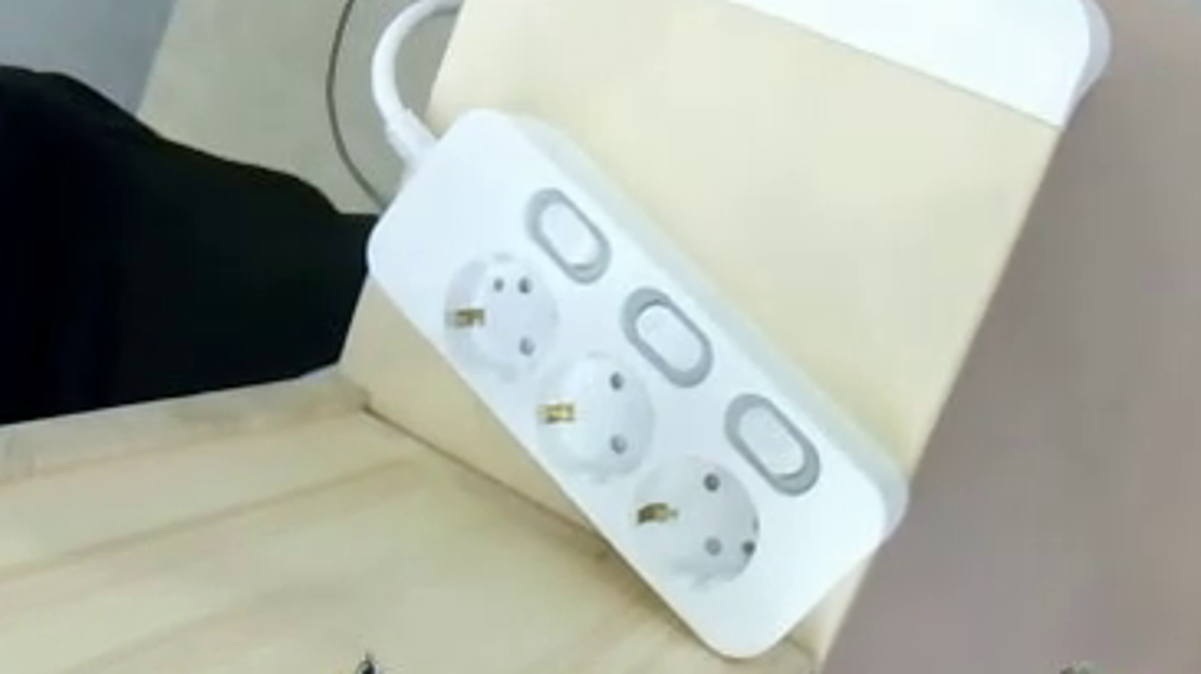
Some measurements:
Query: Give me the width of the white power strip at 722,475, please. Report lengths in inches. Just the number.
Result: 2.9
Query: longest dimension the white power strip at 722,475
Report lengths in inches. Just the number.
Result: 7.1
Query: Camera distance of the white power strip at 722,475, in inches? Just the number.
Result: 13.3
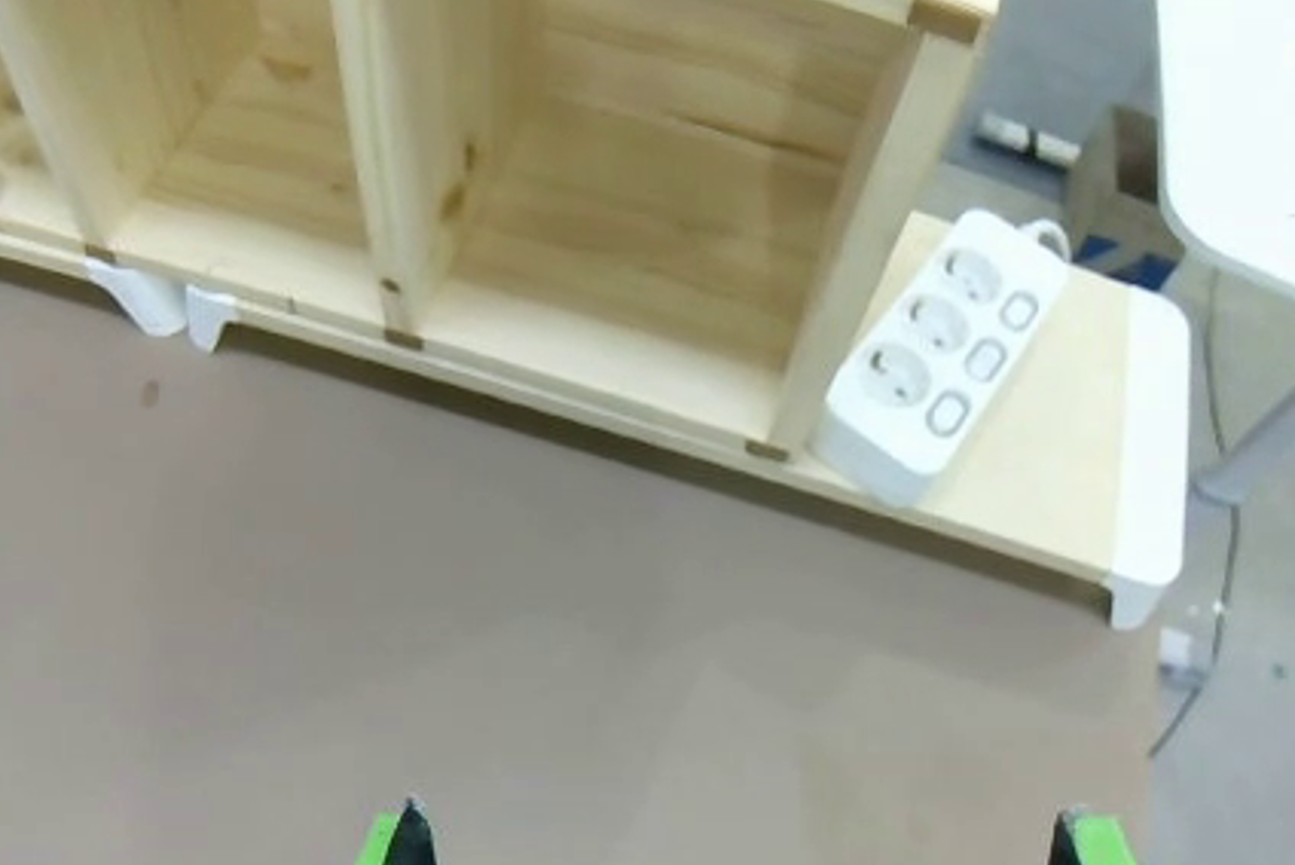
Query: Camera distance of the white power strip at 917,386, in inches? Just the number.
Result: 21.4
